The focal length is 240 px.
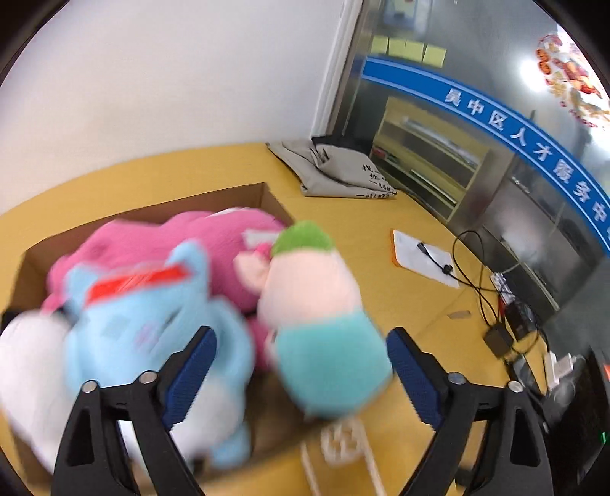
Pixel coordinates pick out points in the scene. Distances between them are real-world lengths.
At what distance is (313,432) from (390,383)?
0.125 meters

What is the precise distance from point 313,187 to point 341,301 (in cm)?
41.2

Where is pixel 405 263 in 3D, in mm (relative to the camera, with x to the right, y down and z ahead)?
(215, -1, 445)

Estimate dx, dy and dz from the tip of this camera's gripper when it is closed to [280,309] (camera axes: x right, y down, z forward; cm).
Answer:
(-1.7, 0.5, 7.0)

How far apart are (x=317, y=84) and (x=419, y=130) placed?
1.366ft

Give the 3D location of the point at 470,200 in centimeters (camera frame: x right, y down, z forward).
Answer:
(51.9, -19.3, 55.8)

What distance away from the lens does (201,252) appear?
19.7cm

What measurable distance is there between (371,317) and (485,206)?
54.0 cm

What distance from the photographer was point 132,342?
0.381 ft

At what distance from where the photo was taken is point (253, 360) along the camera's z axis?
212 mm

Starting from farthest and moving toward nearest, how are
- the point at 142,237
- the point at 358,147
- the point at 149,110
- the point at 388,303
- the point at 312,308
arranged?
the point at 358,147
the point at 149,110
the point at 388,303
the point at 142,237
the point at 312,308

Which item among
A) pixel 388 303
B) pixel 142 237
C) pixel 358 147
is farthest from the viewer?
pixel 358 147

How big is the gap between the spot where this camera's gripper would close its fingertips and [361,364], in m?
0.078

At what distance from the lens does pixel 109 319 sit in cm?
11.3

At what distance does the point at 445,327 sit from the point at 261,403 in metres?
0.337

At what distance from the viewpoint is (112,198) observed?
1.358ft

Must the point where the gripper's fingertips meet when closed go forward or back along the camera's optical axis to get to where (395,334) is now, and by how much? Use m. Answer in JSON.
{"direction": "back", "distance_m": 0.033}

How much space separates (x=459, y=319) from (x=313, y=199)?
0.424 meters

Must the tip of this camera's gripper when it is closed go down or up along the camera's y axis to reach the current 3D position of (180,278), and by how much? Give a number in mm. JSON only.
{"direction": "up", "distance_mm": 24}

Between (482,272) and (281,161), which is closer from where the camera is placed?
(482,272)

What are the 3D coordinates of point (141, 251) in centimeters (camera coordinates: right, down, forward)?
(-17.0, -1.3, 21.0)

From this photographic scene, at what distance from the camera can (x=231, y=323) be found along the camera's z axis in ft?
0.673

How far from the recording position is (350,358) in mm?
171

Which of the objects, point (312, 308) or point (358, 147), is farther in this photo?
point (358, 147)

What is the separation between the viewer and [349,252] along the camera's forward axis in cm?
43.8

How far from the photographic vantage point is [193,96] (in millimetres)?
526

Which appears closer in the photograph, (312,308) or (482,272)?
(312,308)
